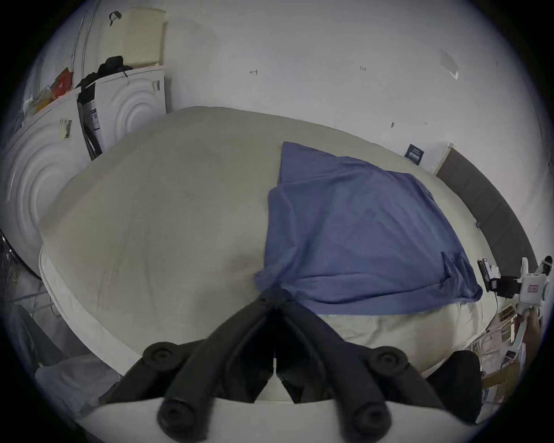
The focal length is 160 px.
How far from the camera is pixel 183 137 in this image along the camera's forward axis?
0.453 m

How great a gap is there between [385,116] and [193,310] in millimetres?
1341

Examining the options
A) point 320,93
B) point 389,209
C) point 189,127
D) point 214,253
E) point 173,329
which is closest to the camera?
point 173,329

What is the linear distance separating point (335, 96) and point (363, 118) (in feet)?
0.800

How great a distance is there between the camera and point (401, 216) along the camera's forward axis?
34.6 centimetres

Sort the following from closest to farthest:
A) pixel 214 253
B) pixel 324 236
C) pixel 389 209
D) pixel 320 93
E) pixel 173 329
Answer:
pixel 173 329, pixel 214 253, pixel 324 236, pixel 389 209, pixel 320 93

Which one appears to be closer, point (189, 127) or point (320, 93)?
point (189, 127)

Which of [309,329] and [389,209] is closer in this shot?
[309,329]

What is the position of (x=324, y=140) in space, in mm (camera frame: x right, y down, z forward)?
(206, -357, 638)

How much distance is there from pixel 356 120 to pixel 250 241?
1.102 m

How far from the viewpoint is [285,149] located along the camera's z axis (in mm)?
451

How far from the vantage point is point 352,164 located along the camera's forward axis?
45.9 cm

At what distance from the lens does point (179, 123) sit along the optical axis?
56.4 cm

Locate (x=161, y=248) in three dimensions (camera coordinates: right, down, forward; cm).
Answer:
(-17.4, 4.0, 20.5)

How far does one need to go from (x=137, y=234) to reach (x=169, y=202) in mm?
85

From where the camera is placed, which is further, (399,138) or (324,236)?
(399,138)

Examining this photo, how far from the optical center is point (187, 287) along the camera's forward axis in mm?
180

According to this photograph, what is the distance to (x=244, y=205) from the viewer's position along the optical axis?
0.283 metres

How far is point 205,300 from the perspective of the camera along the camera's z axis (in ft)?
0.572

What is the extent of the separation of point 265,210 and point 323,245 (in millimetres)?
113

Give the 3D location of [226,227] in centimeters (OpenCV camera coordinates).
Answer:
(-7.9, 0.9, 24.7)

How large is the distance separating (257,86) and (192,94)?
473mm

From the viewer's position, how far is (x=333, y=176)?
386mm
